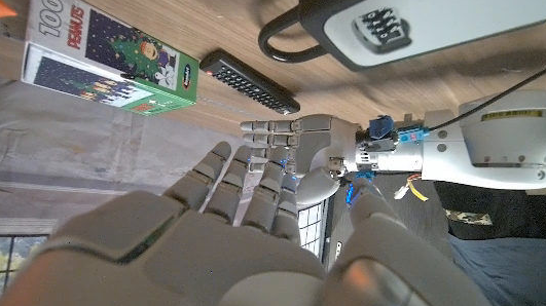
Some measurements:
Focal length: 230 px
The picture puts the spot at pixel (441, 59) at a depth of 10.4 inches.
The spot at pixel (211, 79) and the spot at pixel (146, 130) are 14.5 inches apart.
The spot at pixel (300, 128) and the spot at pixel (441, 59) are 7.1 inches apart.
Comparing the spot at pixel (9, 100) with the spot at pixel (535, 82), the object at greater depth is the spot at pixel (9, 100).
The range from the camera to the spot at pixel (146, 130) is 24.8 inches.
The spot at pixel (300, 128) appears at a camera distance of 14.2 inches.
